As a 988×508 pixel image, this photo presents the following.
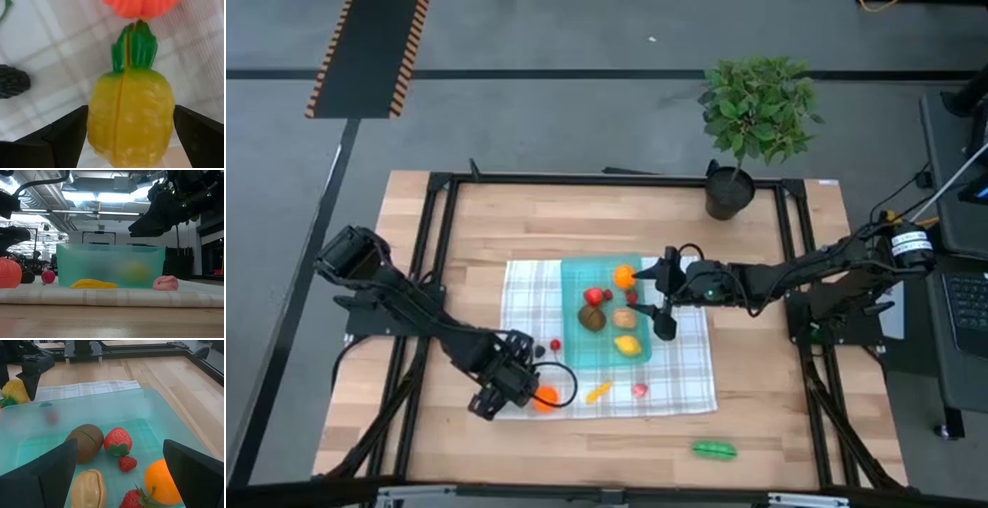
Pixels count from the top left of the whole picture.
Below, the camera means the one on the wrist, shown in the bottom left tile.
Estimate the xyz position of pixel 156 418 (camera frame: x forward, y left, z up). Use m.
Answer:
(0.276, -0.080, 0.011)

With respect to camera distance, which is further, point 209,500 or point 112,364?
point 112,364

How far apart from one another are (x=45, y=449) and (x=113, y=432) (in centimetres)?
12.1

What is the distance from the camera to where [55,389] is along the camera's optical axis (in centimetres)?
37.8

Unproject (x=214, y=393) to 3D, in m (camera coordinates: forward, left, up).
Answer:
(0.392, -0.262, 0.078)

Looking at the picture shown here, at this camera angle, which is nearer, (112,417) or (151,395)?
(151,395)

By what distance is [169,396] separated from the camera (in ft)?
1.238

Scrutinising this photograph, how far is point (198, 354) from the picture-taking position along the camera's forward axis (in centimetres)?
50.4

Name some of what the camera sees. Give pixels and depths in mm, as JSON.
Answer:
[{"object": "brown kiwi", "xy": [85, 442], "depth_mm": 213}]

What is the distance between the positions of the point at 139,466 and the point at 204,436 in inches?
5.83

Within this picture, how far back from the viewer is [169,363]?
1.664 feet

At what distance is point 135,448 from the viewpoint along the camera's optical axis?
26.0cm

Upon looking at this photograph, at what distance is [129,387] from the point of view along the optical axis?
15.65 inches

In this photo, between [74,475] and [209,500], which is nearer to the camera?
[209,500]

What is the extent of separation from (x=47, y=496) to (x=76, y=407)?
8.44 inches

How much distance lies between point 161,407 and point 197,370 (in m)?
0.319

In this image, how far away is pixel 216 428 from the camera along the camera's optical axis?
0.305m

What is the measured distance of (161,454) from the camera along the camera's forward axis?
0.835 feet
